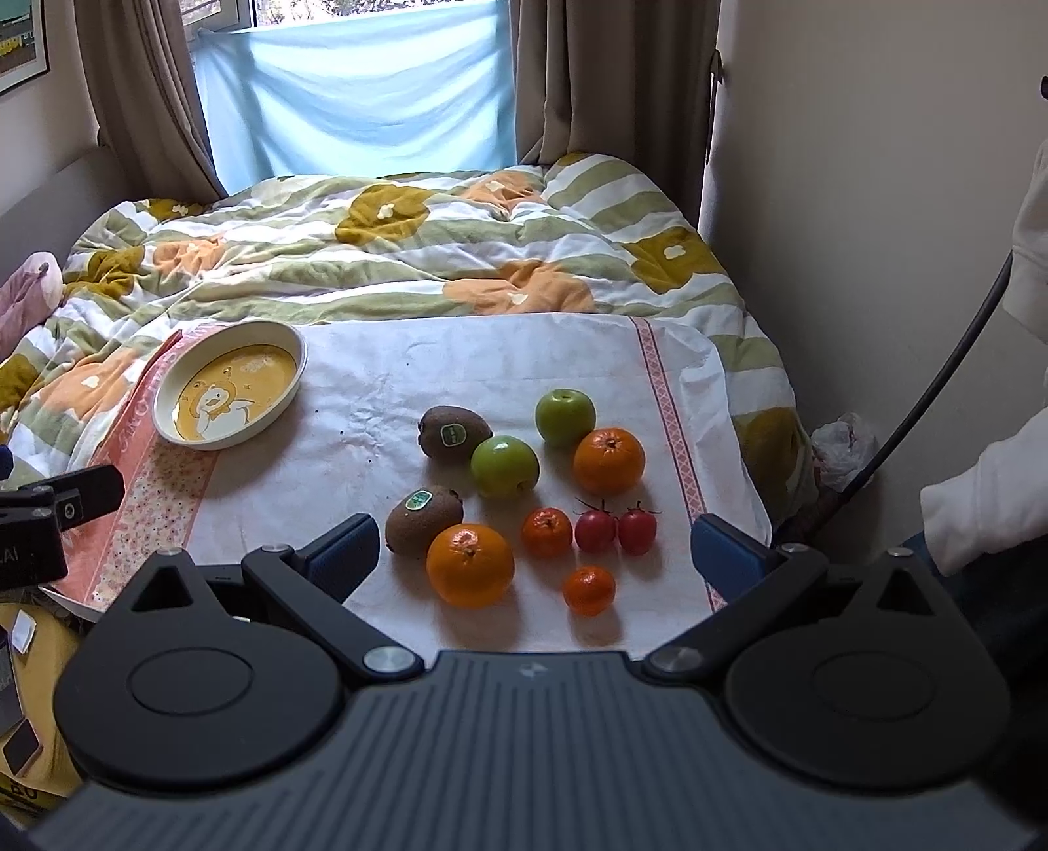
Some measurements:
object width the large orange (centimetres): 6.2
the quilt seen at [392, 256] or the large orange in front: large orange
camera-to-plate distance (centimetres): 44.3
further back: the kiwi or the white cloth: white cloth
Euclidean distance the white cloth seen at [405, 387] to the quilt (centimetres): 63.3
